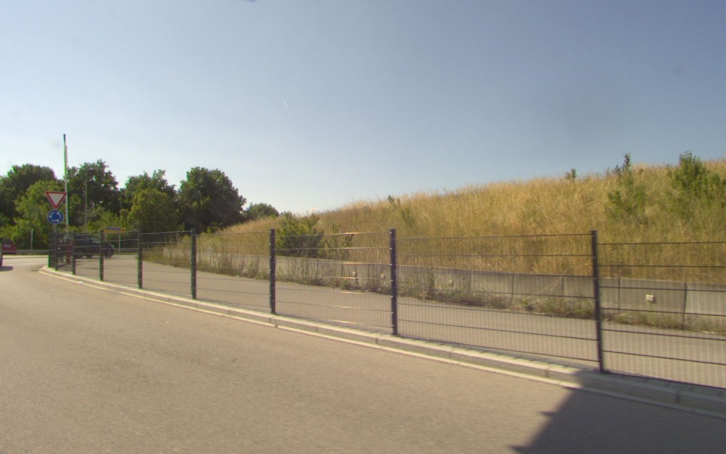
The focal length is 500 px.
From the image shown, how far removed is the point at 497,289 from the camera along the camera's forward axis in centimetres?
1052

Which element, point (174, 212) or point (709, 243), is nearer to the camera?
point (709, 243)

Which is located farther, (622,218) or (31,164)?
(31,164)

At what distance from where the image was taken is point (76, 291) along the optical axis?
11516mm

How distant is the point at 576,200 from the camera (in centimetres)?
1574

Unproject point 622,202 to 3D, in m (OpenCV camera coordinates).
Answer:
(7.76, -0.70, 14.82)

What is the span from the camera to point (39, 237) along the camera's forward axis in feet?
194

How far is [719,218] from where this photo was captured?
43.8 ft

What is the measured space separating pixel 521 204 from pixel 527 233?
2833 millimetres

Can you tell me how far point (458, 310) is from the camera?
9.83 metres

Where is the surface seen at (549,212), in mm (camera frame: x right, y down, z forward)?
(6189, -468, 16475)

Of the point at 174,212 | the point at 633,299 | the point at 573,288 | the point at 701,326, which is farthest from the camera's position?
the point at 174,212

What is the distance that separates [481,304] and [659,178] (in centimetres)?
1172

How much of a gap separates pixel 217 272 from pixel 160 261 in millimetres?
7511

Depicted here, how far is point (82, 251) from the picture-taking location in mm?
14511

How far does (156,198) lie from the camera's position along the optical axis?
67215 millimetres

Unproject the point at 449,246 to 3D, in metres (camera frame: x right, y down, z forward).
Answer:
(2.96, 0.63, 16.88)

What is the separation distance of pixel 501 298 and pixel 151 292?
24.5ft

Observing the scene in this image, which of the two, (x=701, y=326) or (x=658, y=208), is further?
(x=658, y=208)

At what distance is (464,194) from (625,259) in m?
12.3

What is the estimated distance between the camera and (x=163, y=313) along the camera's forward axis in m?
8.50

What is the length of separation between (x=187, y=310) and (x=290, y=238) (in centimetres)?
892

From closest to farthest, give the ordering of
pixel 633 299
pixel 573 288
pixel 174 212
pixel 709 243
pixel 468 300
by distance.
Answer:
1. pixel 633 299
2. pixel 573 288
3. pixel 468 300
4. pixel 709 243
5. pixel 174 212
